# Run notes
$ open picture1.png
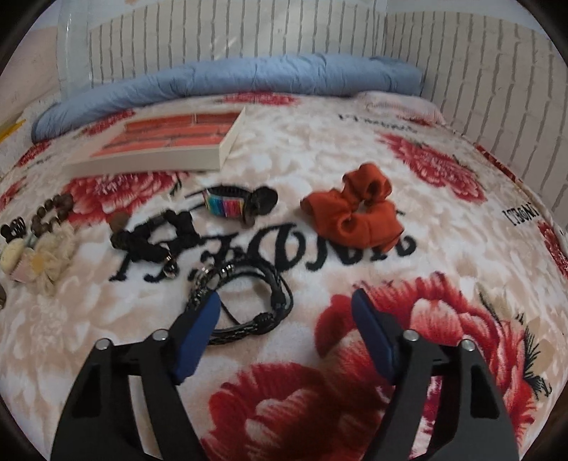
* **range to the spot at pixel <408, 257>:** 17.8cm
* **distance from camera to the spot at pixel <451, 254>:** 17.9cm
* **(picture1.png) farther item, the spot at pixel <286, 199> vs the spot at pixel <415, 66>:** the spot at pixel <415, 66>
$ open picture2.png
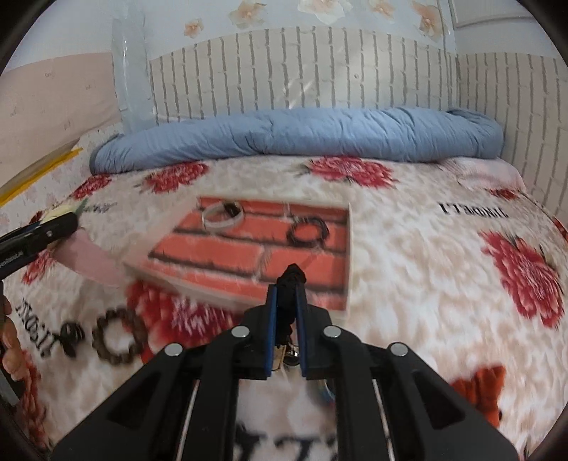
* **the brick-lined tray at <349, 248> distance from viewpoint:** 29.8cm
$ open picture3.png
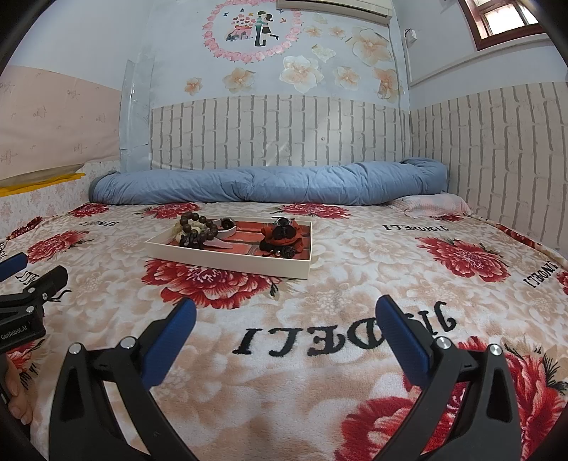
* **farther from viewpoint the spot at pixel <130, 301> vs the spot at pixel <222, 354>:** the spot at pixel <130, 301>
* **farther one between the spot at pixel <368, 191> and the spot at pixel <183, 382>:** the spot at pixel <368, 191>
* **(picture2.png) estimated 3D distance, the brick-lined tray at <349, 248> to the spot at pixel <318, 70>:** 104.5cm
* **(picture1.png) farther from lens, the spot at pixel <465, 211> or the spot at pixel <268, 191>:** the spot at pixel <465, 211>
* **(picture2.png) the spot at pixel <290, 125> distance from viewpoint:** 72.6cm
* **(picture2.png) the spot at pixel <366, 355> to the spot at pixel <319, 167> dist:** 63.4cm
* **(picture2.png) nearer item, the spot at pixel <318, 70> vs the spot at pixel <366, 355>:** the spot at pixel <366, 355>
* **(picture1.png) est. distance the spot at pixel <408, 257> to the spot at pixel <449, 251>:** 6.0cm
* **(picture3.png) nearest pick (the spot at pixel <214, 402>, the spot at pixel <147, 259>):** the spot at pixel <214, 402>
